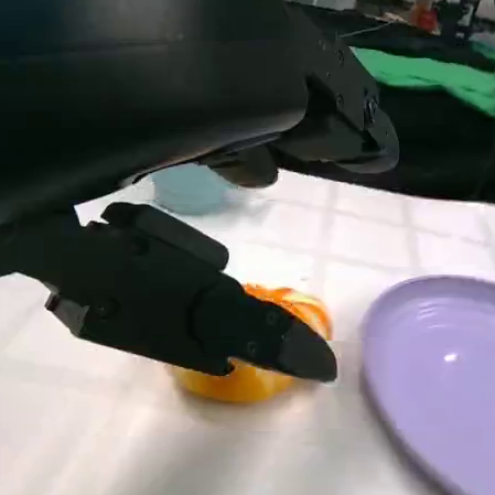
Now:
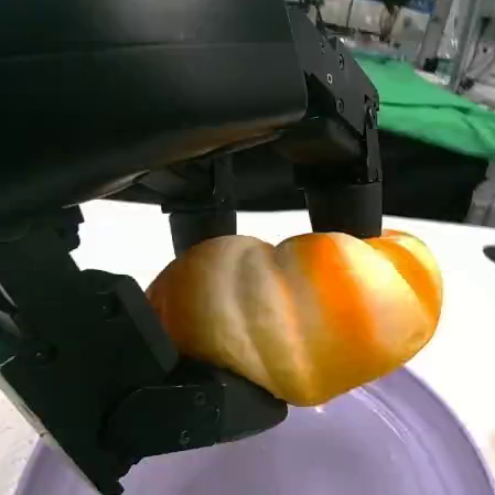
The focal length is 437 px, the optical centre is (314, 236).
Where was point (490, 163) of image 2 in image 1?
out of view
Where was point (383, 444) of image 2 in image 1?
out of view
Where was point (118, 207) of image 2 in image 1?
[327, 185]
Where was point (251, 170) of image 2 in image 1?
[413, 162]
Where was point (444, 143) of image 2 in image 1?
out of view
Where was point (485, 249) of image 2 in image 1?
out of view
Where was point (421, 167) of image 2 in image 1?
out of view
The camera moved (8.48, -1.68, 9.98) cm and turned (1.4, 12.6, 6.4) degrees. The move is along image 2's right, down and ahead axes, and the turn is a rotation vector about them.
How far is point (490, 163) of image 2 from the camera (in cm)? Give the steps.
In image 1: out of view, so can't triangulate
Depth ≈ 74.5 cm
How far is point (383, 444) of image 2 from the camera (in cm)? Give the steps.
In image 1: out of view, so can't triangulate
Depth ≈ 22.9 cm
